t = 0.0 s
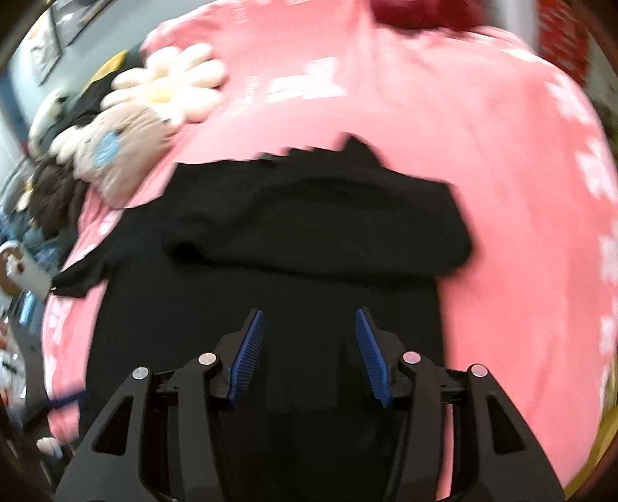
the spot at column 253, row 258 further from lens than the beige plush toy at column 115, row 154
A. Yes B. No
B.
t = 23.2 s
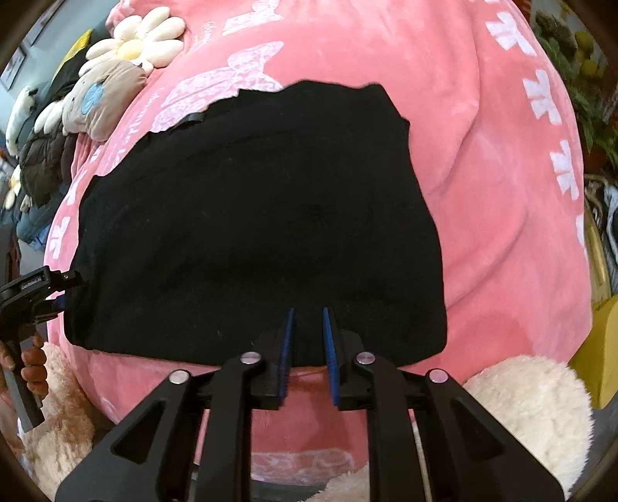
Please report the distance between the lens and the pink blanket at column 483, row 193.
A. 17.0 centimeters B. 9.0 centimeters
A.
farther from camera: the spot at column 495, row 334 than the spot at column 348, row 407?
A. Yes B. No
A.
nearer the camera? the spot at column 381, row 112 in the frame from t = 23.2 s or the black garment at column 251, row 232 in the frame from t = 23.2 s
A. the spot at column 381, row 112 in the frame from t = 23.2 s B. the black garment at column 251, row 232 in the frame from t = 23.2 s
B.
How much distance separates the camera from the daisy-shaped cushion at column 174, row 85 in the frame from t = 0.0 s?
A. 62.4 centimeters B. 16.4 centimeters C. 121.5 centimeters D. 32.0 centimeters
A.
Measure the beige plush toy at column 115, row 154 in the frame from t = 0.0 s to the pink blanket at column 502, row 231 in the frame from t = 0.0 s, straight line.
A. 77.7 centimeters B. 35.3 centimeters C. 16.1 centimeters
A.
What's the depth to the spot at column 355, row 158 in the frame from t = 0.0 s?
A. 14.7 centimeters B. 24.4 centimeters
B.
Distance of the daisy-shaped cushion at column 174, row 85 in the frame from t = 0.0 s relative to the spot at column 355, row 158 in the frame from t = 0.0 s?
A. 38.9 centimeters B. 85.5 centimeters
B.
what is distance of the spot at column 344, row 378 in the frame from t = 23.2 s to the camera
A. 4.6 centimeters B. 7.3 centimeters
B.
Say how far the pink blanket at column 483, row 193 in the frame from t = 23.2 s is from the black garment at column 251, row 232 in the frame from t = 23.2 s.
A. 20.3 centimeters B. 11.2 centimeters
A.
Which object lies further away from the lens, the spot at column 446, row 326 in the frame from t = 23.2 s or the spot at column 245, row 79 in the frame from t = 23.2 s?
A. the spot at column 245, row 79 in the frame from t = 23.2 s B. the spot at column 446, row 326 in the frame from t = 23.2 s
A.
